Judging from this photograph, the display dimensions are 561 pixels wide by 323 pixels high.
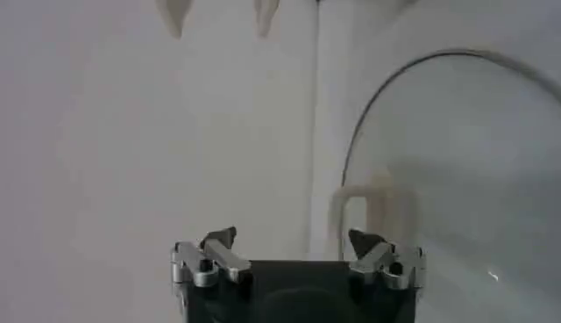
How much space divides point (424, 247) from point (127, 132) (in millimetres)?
459

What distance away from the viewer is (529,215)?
149 millimetres

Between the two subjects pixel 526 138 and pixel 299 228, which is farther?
pixel 299 228

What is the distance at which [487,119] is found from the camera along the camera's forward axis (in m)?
0.170

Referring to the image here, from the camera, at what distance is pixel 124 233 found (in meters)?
0.492

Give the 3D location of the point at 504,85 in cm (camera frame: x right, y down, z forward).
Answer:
(12.6, -4.2, 16.0)

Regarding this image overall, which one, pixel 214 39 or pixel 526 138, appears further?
pixel 214 39

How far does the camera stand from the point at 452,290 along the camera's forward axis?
201 millimetres

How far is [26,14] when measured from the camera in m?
0.439

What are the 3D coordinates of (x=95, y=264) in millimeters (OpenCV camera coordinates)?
(-312, 175, 490)

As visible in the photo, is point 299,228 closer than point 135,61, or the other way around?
point 135,61

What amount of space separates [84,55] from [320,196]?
44.4 cm

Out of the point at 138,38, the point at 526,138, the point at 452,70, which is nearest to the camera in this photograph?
the point at 526,138

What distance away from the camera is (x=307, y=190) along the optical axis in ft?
1.755

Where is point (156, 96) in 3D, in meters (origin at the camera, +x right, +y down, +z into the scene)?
(-0.203, -0.108, 0.479)

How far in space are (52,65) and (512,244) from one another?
1.970 ft

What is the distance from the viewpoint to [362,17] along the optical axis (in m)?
0.331

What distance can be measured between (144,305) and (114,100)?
1.175ft

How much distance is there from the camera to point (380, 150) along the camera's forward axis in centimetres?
29.0

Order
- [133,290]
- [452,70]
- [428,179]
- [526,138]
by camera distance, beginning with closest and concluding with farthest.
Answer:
[526,138], [452,70], [428,179], [133,290]

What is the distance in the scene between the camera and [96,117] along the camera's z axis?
0.469 metres

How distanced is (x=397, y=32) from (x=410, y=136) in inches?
3.89

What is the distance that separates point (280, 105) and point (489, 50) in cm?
36.6
